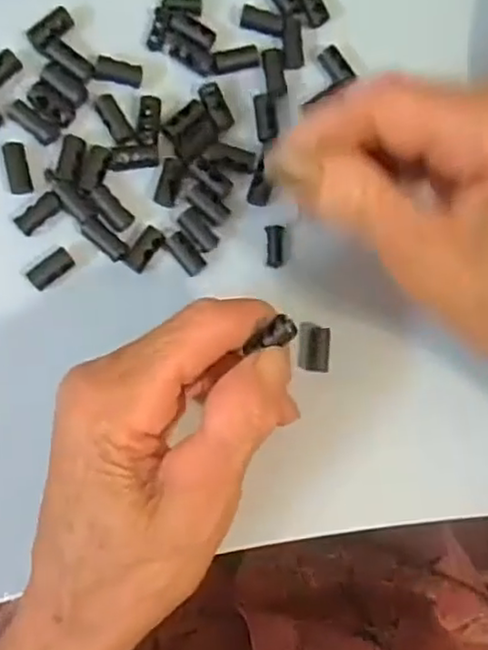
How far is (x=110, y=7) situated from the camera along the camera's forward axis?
0.923ft

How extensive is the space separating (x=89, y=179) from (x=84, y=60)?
4.8cm

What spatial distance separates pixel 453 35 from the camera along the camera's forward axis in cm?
30.5

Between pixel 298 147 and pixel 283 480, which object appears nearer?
pixel 298 147

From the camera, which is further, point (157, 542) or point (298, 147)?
point (298, 147)

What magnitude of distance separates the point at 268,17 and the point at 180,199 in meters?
0.08

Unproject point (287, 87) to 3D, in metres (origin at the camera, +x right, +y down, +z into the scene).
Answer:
(0.018, -0.097, 0.287)

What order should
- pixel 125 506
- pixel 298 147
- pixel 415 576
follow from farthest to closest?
1. pixel 415 576
2. pixel 298 147
3. pixel 125 506

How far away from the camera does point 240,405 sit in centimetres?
20.2

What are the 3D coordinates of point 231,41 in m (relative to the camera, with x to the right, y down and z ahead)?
(-0.005, -0.117, 0.289)

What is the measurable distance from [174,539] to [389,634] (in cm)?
24.8

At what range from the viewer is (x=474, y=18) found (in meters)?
0.31

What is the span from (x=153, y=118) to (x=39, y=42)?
5.1cm

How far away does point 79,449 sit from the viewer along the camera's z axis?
0.19m

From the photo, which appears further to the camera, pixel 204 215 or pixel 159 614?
pixel 204 215

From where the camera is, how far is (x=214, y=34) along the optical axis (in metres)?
0.28

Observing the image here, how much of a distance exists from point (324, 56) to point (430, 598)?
0.33 metres

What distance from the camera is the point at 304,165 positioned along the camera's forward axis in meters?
0.21

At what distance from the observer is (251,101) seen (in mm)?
283

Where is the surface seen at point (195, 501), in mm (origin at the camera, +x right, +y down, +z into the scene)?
(-14, 51, 193)

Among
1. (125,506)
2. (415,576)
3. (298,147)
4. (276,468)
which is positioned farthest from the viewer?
(415,576)

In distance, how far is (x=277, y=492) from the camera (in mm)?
272

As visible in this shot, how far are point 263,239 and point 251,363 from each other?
0.08 meters
